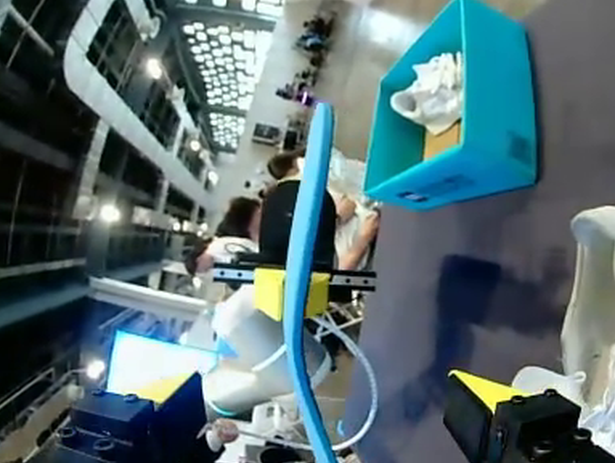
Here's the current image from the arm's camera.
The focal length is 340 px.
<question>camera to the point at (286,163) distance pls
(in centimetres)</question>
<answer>around 230.4 cm</answer>
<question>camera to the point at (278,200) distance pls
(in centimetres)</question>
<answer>around 29.4 cm</answer>
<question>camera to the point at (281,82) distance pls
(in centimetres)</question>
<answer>around 739.7 cm</answer>
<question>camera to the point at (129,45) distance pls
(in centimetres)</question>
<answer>around 522.3 cm</answer>
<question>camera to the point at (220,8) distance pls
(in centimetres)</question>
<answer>around 626.8 cm</answer>
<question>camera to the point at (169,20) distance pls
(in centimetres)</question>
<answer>around 618.0 cm</answer>
